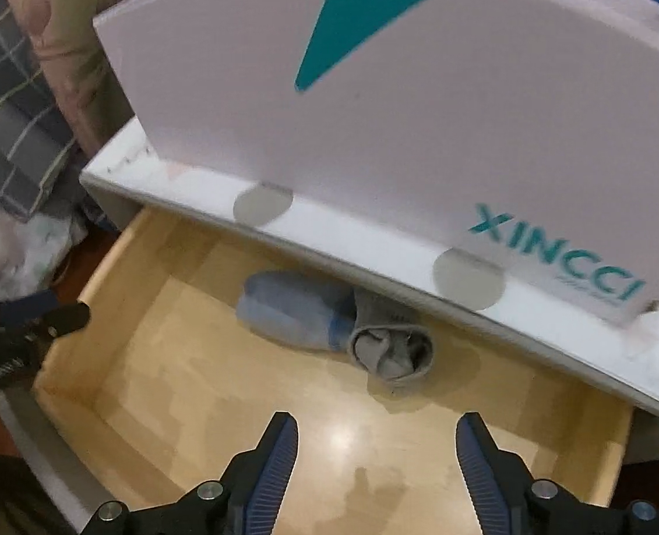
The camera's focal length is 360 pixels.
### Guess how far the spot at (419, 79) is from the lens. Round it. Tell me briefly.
Approximately 10 cm.

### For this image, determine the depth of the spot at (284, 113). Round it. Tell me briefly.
I'd estimate 14 cm.

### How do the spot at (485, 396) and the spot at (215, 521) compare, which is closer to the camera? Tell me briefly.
The spot at (215, 521) is in front.

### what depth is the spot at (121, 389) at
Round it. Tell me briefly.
Estimated at 29 cm.

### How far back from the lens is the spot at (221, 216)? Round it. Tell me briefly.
Roughly 18 cm.

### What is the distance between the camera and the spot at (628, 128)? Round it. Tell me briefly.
About 7 cm.

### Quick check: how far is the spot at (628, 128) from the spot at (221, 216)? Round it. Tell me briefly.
Best guess: 18 cm.

